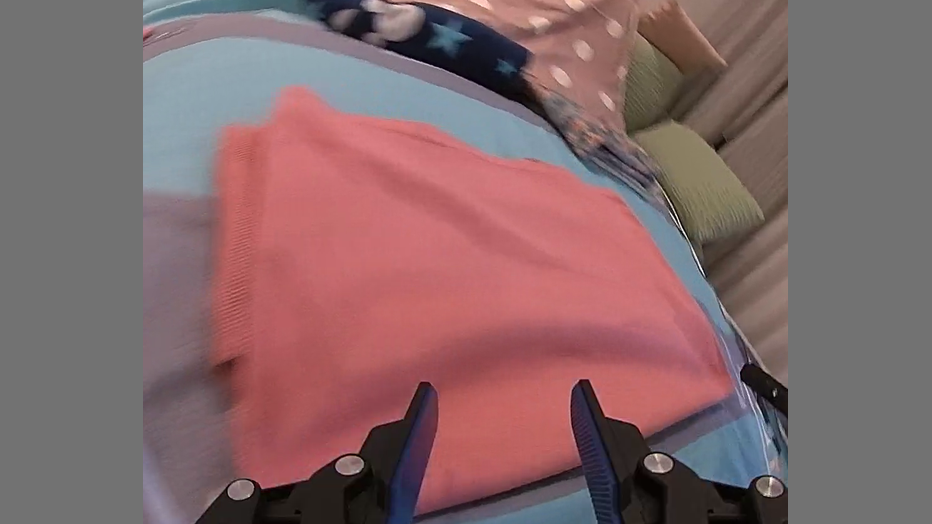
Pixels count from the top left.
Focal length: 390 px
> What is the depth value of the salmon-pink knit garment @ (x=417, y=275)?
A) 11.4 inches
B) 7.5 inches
B
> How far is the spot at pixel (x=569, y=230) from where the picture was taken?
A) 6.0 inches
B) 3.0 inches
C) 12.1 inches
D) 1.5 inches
C
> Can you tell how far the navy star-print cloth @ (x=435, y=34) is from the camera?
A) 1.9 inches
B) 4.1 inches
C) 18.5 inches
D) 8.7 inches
C
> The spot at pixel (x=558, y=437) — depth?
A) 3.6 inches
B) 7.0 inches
B
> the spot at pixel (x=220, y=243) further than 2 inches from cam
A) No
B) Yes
B
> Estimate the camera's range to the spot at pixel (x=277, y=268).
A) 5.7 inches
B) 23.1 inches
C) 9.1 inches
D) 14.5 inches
A
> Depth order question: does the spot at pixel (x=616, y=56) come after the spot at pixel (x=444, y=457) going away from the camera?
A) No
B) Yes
B
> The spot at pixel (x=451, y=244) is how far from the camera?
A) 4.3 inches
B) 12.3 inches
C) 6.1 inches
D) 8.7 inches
D
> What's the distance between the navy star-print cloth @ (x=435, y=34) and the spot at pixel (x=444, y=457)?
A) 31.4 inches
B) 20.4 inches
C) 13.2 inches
B
